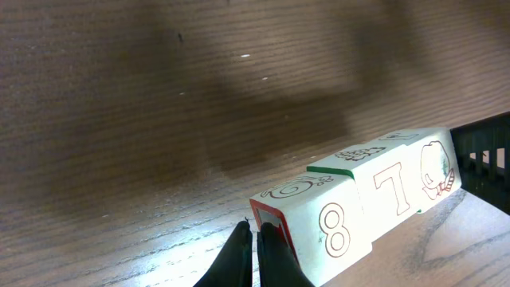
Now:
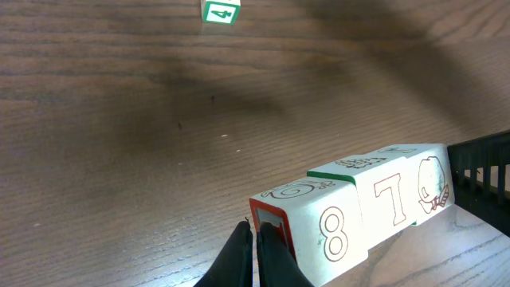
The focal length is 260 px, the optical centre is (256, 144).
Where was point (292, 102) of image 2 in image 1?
[338, 14]
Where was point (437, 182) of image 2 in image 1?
moved
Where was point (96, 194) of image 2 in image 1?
[57, 135]
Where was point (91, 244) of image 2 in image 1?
[55, 206]
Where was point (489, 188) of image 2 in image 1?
on the gripper
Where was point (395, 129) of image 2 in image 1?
[468, 62]
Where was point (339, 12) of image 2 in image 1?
out of view
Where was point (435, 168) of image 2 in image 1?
moved
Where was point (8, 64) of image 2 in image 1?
out of view
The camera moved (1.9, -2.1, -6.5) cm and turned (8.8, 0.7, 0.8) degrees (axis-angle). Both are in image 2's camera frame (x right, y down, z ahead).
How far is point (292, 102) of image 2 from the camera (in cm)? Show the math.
Match in image 1: (338, 14)
Lens distortion: small
Without the rotation = (338, 14) rotated by (-8.8, -0.7, -0.8) degrees = (328, 60)
Shift in y = 60 - 102 = -42 px
Pixels from centre = 60 - 144 = -84 px
Depth = (focal length * move down - pixels from centre * move ahead) / shift = (260 * (-2.1) - (-84) * (-6.5)) / (-42) = (-546 - 546) / (-42) = -1092 / (-42) = 26.0 cm
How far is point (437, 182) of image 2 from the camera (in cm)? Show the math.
Match in image 1: it moved, so can't triangulate
Depth by eye: about 11.5 cm
